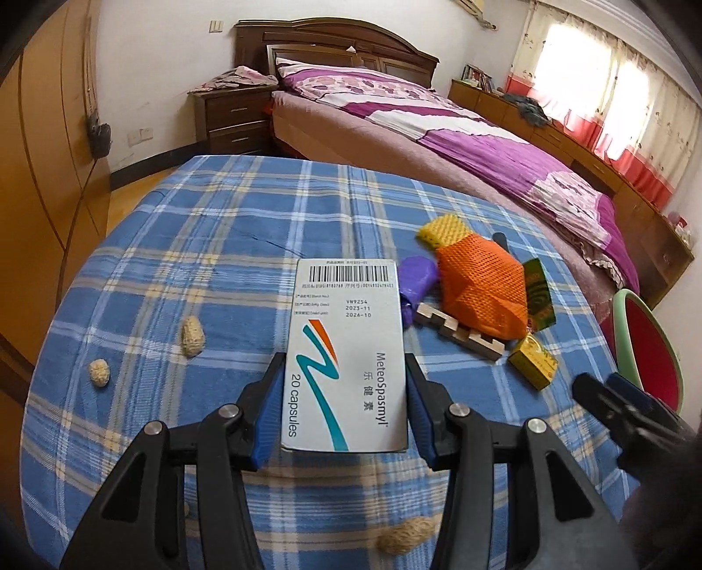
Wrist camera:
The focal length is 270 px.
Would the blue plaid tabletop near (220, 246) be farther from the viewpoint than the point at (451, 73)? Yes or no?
No.

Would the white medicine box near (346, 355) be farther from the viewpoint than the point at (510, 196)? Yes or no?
No.

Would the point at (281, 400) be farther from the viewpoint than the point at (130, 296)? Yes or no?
No.

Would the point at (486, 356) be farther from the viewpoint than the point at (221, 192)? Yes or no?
No.

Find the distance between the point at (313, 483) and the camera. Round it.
Approx. 11 cm.

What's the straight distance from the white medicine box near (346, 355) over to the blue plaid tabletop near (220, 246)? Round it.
Approx. 16 cm.

